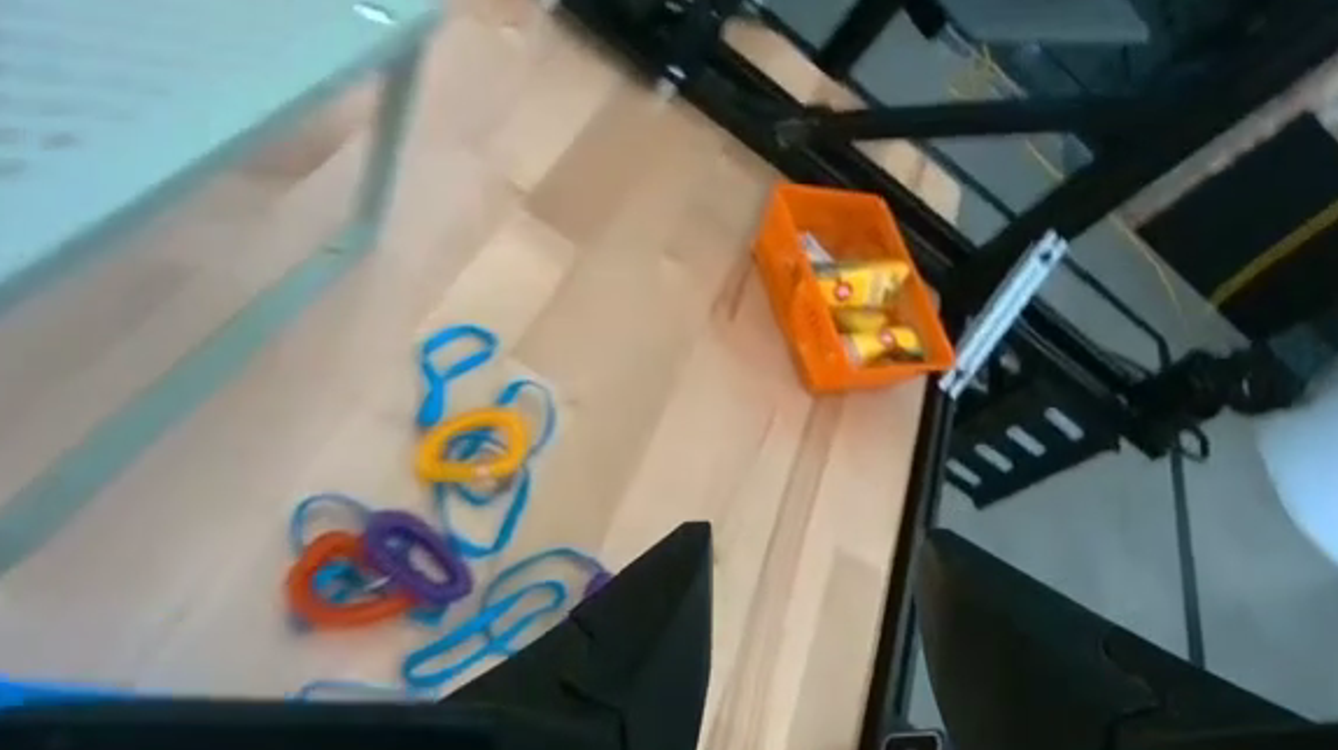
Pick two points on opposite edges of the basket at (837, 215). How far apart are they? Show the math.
True size ≈ 16.6 cm
Edge pixels: (806, 188), (884, 385)
Size in the image = √((884 - 806)² + (385 - 188)²) = 212 px
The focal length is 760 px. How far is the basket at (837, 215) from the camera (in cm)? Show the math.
Depth = focal length × true size / size in the image = 760 × 16.6 / 212 = 59.5 cm
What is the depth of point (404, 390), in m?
0.385
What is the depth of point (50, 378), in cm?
30.2
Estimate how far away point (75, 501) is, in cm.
29.1
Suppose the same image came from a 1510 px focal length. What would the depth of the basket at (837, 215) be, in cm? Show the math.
Depth = focal length × true size / size in the image = 1510 × 16.6 / 212 = 118.2 cm
